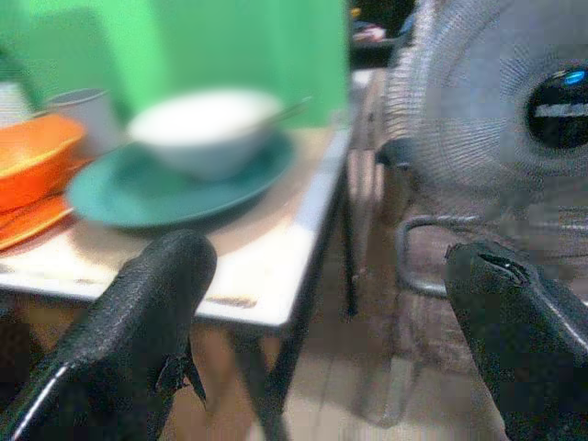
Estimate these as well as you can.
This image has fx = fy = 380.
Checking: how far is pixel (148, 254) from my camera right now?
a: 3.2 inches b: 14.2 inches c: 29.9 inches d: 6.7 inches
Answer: a
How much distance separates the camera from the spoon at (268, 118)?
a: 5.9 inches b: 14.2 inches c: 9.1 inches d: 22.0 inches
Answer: b
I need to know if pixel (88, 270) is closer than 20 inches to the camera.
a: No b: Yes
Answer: b
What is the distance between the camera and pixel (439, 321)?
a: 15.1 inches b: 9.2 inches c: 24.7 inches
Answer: c
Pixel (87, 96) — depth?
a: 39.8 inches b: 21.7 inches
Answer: b
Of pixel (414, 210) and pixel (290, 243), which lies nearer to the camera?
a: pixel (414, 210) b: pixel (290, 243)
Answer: b
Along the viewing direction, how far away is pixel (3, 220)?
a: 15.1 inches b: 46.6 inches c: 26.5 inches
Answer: a
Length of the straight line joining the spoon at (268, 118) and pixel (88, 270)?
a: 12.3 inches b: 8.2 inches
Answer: b
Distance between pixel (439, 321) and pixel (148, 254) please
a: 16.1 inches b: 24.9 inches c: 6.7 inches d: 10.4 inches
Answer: b
